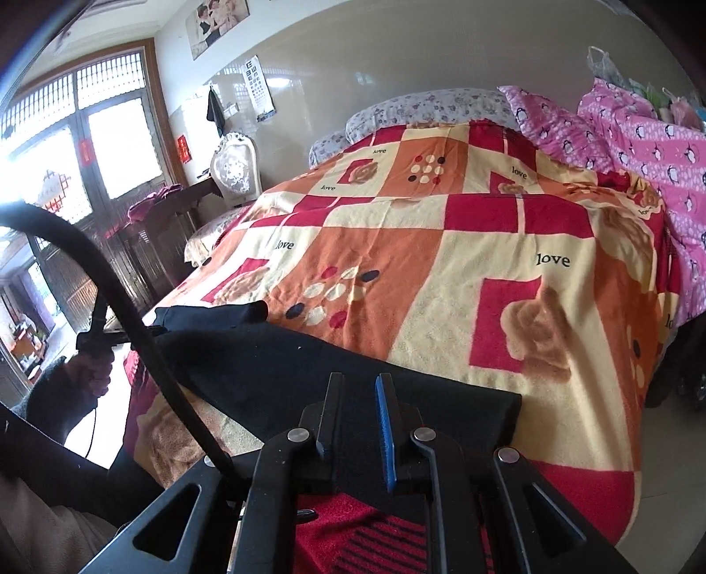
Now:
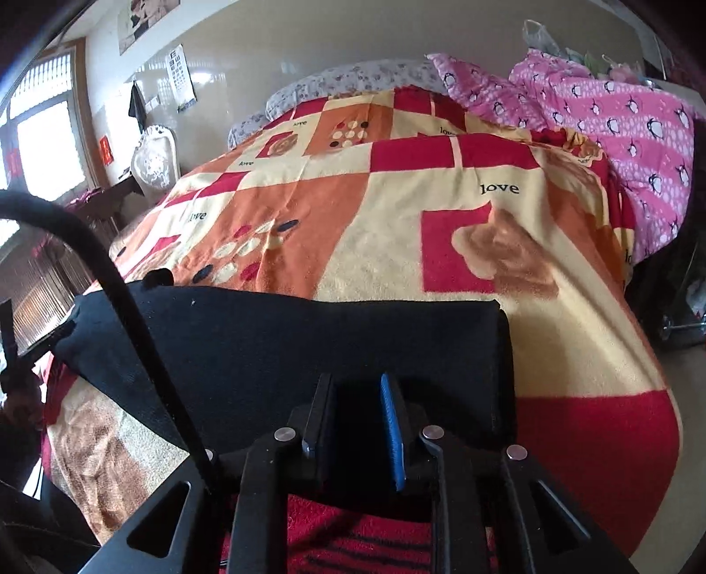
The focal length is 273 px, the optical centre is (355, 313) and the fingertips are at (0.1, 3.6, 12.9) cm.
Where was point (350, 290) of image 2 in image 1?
[416, 354]
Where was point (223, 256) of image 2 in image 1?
[313, 296]
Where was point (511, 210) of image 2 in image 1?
[556, 287]
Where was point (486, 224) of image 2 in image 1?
[533, 301]
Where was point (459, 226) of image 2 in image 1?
[511, 300]
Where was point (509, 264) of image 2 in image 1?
[540, 346]
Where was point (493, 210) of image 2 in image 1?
[542, 286]
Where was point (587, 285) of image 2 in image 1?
[597, 371]
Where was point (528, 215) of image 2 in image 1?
[570, 294]
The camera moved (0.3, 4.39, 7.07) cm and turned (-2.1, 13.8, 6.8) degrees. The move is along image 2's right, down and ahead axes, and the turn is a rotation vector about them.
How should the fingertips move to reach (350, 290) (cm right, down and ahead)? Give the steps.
Match in image 1: (416, 354)
Lens distortion: small
Without the rotation = (416, 354) rotated by (2.1, -13.8, -6.8) degrees = (353, 339)
Disparity in y = 339 - 290 = 49 px
Pixels from centre = 339 - 313 = 26 px
Depth = (focal length · move down - pixels from centre · move ahead) / disparity = (273 · 4.39 - 26 · 7.07) / 49 = (1198.47 - 183.82) / 49 = 1014.65 / 49 = 20.7 cm
Right of the camera = (x - centre x) · depth / focal length = (350 - 355) · 20.7 / 273 = -0.4 cm
Down from the camera = (y - centre y) · depth / focal length = (290 - 313) · 20.7 / 273 = -1.7 cm
Offset = (right, down, depth) - fingertips = (-0.4, -1.7, 20.7) - (0.1, 3.6, 12.9) = (-0.5, -5.3, 7.8) cm
Between the fingers? no
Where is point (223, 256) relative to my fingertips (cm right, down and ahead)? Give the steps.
Match in image 1: (313, 296)
Lens distortion: too large to triangulate
Estimated depth ≈ 30.4 cm
Right of the camera ≈ -16.2 cm
Down from the camera ≈ -7.1 cm
Offset = (right, down, depth) - fingertips = (-16.2, -7.1, 30.4) - (0.1, 3.6, 12.9) = (-16.3, -10.7, 17.5) cm
Between the fingers? no
